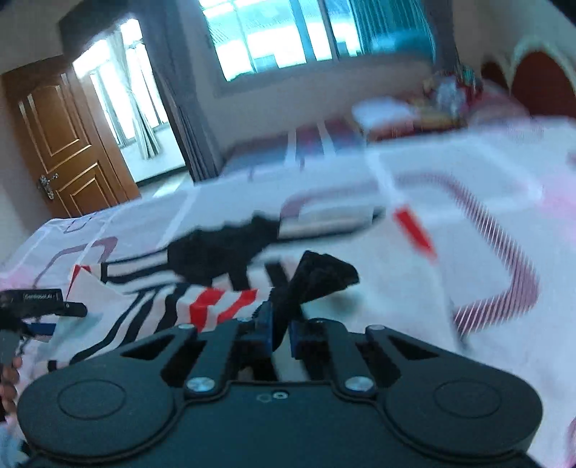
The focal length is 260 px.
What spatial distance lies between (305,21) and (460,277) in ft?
6.648

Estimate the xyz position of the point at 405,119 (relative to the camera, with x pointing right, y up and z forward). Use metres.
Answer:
(0.564, 0.568, 1.035)

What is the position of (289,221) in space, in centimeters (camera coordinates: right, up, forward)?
(1.0, 2.9, 33.5)

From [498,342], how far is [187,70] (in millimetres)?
1975

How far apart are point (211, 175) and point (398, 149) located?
157.9cm

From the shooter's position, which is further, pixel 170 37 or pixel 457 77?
pixel 170 37

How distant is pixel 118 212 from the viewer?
21.44 inches

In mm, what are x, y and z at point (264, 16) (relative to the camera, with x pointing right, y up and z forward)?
(-126, 1651, 1419)

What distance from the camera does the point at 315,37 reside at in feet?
4.873

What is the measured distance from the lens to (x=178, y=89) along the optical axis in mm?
1488

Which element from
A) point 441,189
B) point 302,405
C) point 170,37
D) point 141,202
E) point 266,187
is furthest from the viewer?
point 170,37

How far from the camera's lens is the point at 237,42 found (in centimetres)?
153.2

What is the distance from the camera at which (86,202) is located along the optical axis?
165.9 cm

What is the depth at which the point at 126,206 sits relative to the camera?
1.842 feet

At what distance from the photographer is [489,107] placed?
33.85 inches

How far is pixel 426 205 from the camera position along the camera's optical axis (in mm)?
294

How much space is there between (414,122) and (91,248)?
4.191 ft

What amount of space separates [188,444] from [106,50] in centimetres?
421.8

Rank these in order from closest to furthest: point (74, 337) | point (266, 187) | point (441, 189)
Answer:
1. point (74, 337)
2. point (441, 189)
3. point (266, 187)

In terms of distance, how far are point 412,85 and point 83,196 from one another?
100.58 inches

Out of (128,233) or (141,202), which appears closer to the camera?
(128,233)

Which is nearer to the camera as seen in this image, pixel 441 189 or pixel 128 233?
pixel 441 189

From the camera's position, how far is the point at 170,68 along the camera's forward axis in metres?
1.374
